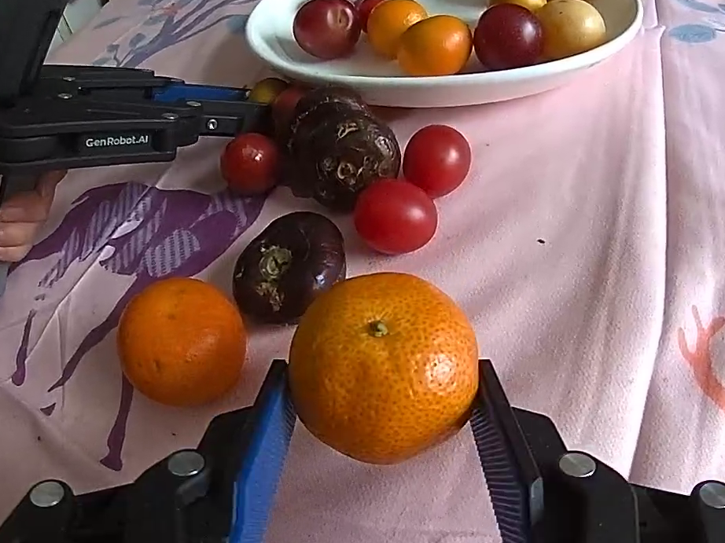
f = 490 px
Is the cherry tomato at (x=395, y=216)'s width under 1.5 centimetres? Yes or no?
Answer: No.
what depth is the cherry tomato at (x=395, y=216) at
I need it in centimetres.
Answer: Approx. 17.7 centimetres.
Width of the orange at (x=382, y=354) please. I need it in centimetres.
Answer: Approx. 4.2 centimetres.
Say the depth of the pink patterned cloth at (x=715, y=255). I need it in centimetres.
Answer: Approx. 15.9 centimetres.
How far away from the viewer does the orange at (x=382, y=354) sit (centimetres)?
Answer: Approx. 9.7 centimetres.
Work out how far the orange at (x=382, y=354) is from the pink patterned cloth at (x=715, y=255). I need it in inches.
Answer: Approx. 5.7 inches.
